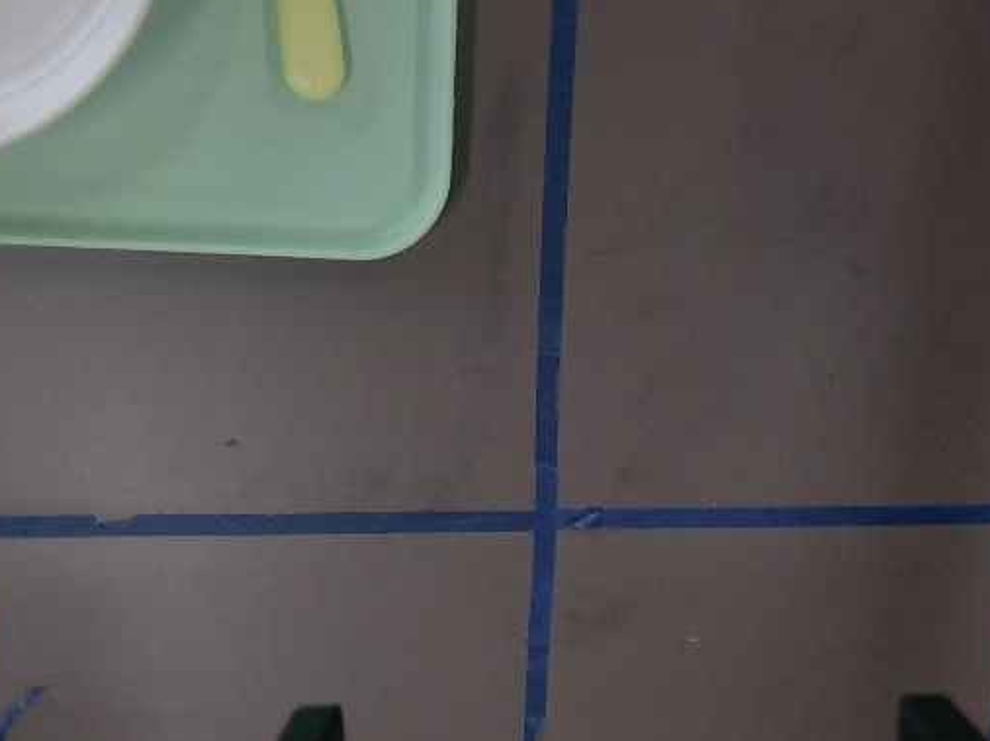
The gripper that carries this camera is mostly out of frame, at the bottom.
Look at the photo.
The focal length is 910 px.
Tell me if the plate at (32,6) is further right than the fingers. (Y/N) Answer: N
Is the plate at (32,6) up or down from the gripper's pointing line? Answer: up
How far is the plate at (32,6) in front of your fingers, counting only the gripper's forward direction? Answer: 17.7 cm
